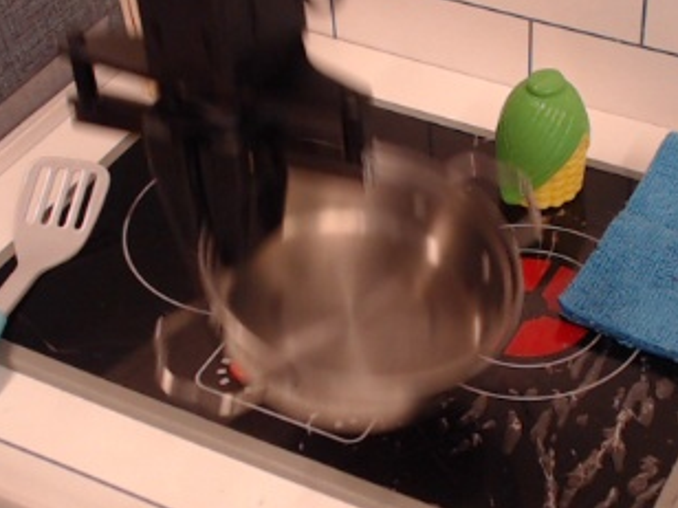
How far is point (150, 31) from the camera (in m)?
0.381
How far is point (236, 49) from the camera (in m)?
0.380
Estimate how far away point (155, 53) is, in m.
0.386
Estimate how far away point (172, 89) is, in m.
0.389
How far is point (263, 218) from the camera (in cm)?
43.0
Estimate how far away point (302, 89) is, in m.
0.385
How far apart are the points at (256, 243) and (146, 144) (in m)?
0.045
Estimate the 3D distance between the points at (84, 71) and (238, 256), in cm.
7.3
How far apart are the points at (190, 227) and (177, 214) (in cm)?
0.6
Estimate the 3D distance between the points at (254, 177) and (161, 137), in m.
0.031
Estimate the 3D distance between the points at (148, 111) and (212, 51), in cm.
3.8
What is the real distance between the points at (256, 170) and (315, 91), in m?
0.032
